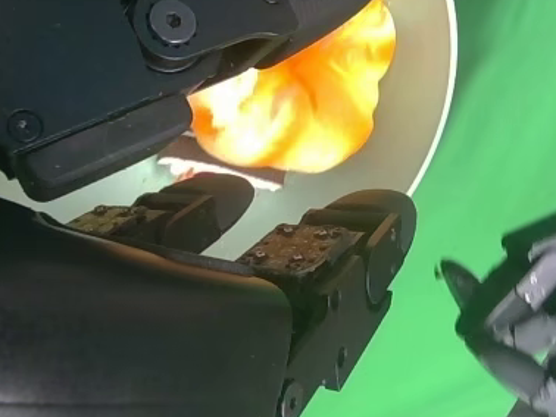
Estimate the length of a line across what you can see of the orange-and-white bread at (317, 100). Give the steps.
Physical size ≈ 8.8 cm
Opposite edges: (215, 157), (390, 61)
Size in the image = √((390 − 215)² + (157 − 61)²) = 200 px
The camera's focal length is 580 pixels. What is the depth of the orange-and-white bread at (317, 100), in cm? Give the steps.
Distance from the camera = focal length × physical size / size in the image = 580 × 8.8 / 200 = 25.5 cm
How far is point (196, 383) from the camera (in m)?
0.064
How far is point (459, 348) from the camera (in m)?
0.527
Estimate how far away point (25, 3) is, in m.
0.070
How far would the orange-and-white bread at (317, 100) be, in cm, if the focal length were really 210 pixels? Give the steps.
Distance from the camera = focal length × physical size / size in the image = 210 × 8.8 / 200 = 9.2 cm
